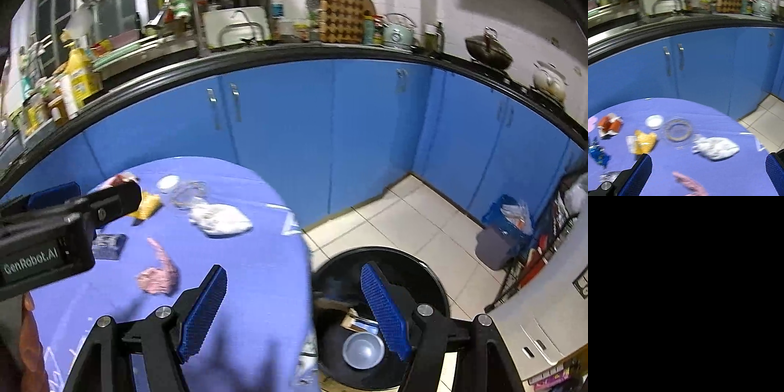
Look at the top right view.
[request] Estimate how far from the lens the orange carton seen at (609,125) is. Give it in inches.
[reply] 12.8 in
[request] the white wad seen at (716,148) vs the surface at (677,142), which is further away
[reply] The surface at (677,142)
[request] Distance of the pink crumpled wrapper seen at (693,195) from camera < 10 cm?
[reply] No
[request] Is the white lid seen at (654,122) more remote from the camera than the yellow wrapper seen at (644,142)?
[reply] Yes
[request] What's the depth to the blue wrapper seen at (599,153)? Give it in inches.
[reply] 9.7 in
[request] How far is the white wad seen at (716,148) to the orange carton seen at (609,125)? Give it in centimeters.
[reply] 25.6 cm
